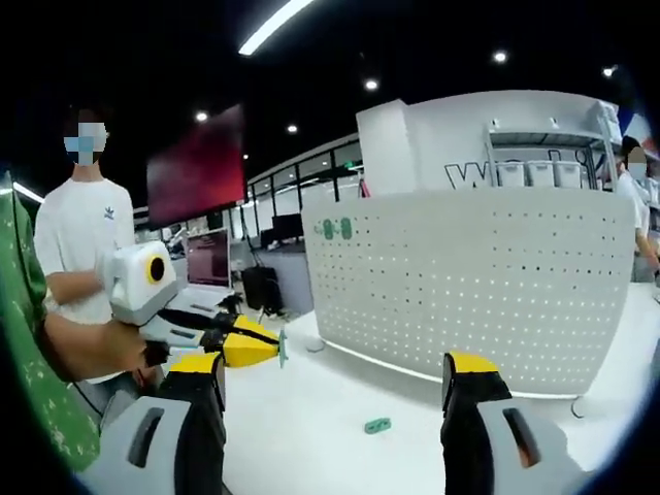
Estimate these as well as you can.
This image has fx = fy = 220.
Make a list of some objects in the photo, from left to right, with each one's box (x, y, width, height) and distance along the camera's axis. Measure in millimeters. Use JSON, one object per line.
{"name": "large display screen", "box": [147, 105, 97, 124], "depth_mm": 622}
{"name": "computer monitor", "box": [187, 228, 44, 59], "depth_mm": 797}
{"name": "computer monitor", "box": [260, 229, 18, 20], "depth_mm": 2947}
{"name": "computer monitor", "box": [272, 213, 31, 27], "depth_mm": 3048}
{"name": "green plastic piece", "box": [323, 220, 11, 20], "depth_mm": 478}
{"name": "green plastic piece", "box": [340, 218, 12, 22], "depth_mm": 442}
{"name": "green plastic piece", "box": [364, 418, 28, 16], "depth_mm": 279}

